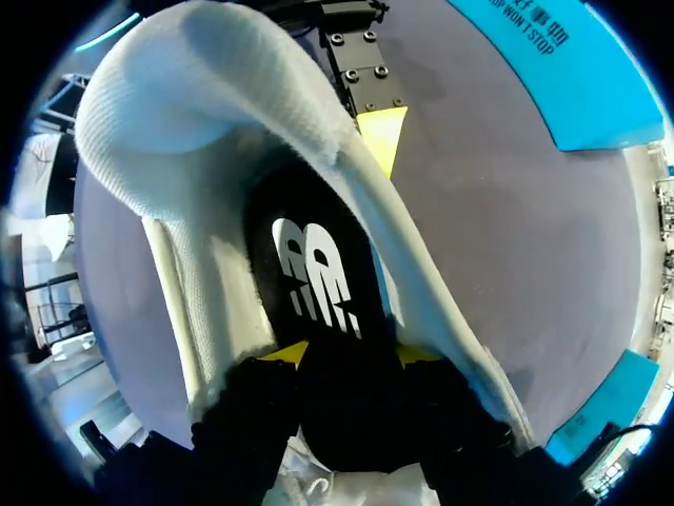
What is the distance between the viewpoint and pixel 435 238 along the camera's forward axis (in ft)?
0.417

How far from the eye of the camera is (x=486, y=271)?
0.129 meters

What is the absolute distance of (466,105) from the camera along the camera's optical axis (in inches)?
4.69

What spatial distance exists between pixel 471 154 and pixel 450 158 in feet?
0.060

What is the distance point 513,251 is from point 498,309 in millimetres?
43

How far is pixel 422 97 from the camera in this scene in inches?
4.69

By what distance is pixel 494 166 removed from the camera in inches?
4.83

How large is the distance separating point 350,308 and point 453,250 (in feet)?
0.242

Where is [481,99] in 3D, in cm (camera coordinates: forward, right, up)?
(11.8, 10.2, 12.6)

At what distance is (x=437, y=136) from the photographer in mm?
122

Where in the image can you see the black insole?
(316,274)

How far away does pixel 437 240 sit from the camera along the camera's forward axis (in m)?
0.127

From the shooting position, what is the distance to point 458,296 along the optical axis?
0.130 m

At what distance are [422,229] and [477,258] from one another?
43 millimetres

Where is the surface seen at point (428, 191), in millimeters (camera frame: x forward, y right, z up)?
(125, 46, 41)
